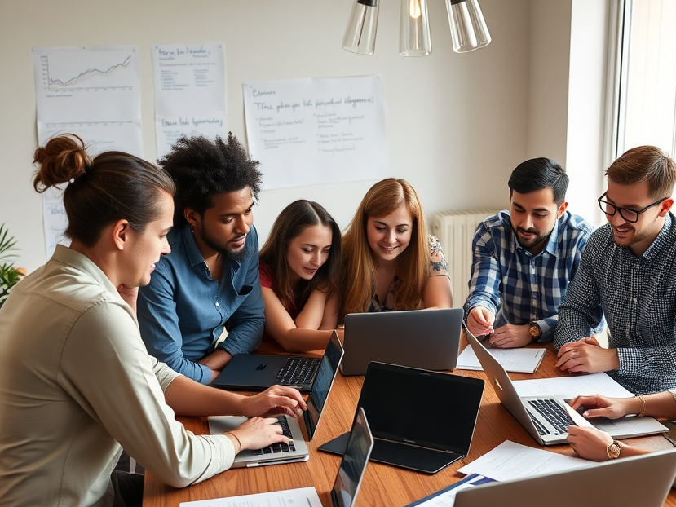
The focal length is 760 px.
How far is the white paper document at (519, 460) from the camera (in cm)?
155.9
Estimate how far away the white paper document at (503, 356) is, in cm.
225.6
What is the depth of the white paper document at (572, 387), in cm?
201.0
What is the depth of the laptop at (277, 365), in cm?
210.7
